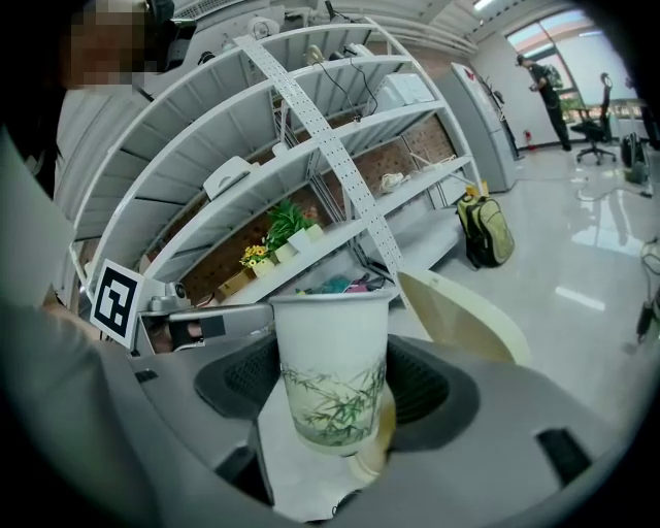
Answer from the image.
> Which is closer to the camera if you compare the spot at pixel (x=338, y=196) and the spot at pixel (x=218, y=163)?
The spot at pixel (x=218, y=163)
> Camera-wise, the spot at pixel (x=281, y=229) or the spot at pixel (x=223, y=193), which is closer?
The spot at pixel (x=223, y=193)
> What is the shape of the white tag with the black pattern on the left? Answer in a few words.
Roughly square
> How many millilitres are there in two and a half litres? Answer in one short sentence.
There are 2,500 millilitres in two and a half litres.
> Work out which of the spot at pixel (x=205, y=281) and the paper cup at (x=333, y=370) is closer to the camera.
The paper cup at (x=333, y=370)
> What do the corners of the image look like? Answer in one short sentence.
The corners are dark, as in a photo taken through a fisheye lens.
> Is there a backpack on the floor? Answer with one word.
Yes
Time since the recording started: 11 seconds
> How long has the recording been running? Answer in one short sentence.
The recording has been running for 11 seconds.
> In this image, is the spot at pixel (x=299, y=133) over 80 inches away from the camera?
No
